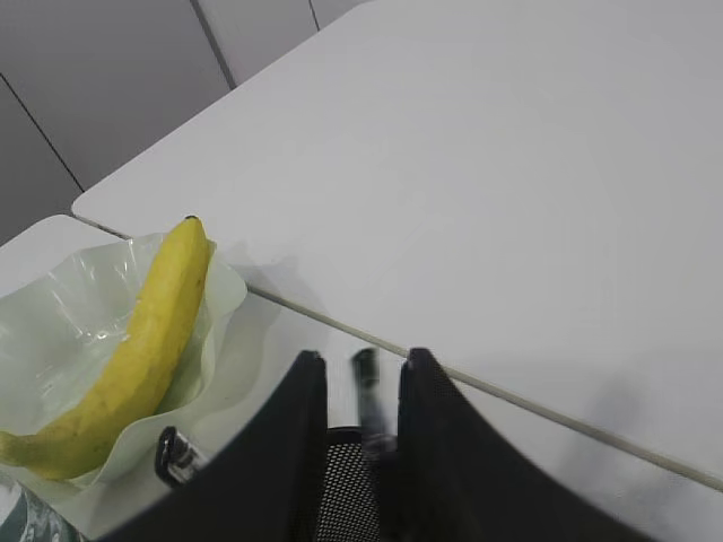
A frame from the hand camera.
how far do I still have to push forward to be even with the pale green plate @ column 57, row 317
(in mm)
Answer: 278 mm
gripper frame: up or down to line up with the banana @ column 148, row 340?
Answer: down
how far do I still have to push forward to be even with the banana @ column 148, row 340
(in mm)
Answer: 214 mm
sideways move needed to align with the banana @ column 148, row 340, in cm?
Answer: 13.5 cm left
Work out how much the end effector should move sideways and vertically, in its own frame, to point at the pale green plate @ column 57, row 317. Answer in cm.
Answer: 22.8 cm left, 15.3 cm down
